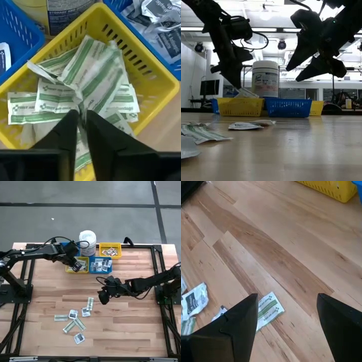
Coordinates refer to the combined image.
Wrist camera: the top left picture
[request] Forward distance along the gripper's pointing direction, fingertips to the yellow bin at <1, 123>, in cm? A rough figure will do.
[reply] 3 cm
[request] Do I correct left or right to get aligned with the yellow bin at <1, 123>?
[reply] left
